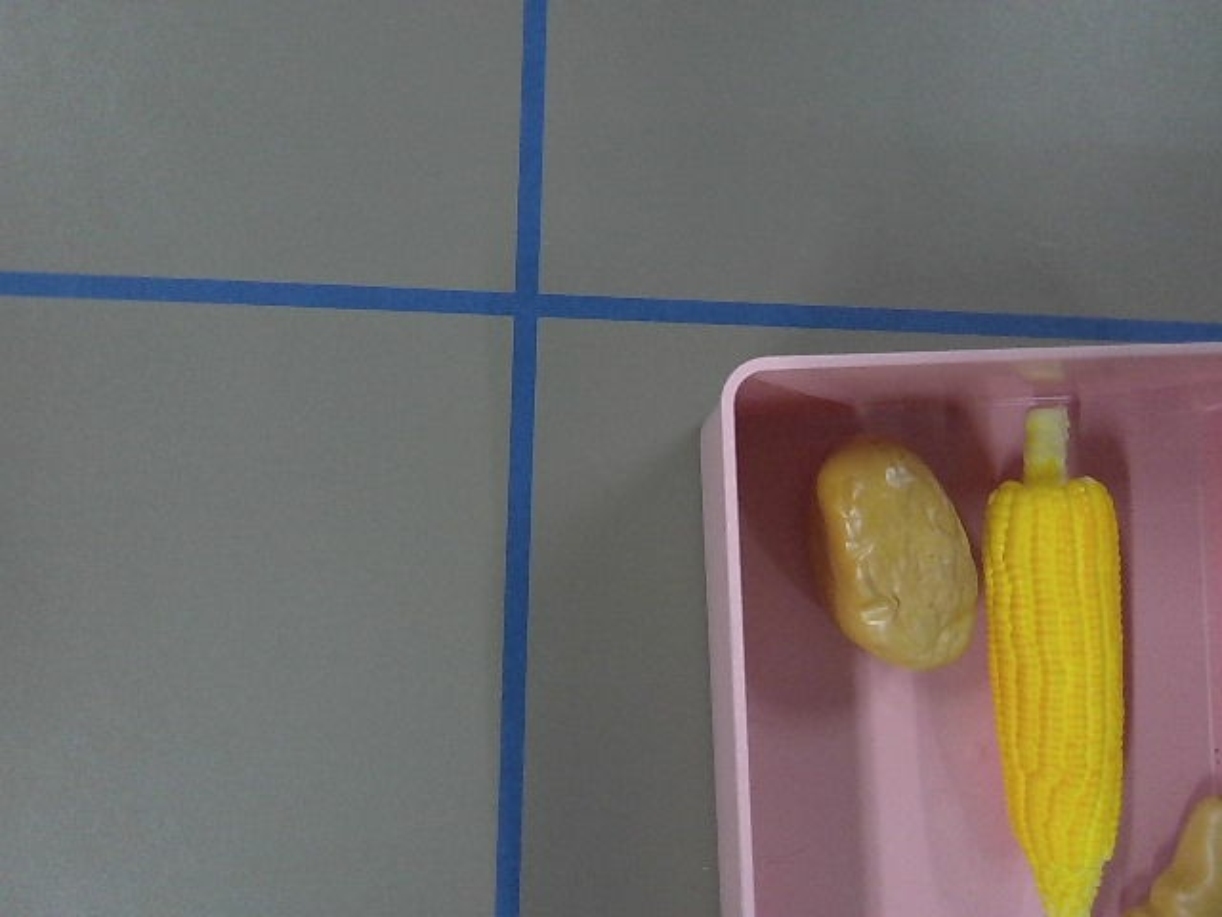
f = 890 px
Input: What is the longest measurement of the brown potato at 888,539?
(A) 2.4 cm (B) 4.7 cm (C) 1.2 cm (D) 9.3 cm
Output: (D) 9.3 cm
Input: Hey, how wide's the brown potato at 888,539?
(A) 11.4 cm (B) 5.8 cm
Output: (B) 5.8 cm
Input: What distance separates the brown potato at 888,539 from the camera?
(A) 33.7 cm (B) 58.2 cm
Output: (A) 33.7 cm
